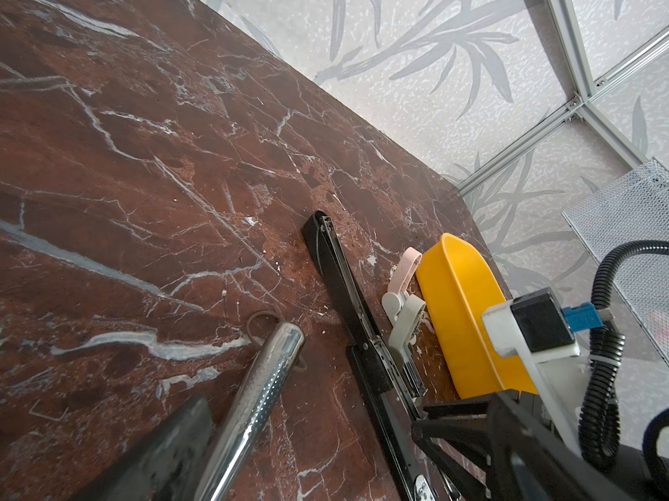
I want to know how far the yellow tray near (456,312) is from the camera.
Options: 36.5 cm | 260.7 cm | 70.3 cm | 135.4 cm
36.5 cm
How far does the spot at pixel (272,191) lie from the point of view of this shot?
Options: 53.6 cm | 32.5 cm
32.5 cm
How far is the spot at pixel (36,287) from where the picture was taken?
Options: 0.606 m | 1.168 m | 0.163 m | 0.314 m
0.163 m
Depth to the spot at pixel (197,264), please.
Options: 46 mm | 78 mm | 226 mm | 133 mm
226 mm
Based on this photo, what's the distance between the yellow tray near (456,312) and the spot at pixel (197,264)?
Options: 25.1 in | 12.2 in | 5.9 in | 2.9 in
12.2 in
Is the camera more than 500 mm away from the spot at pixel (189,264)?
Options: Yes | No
No
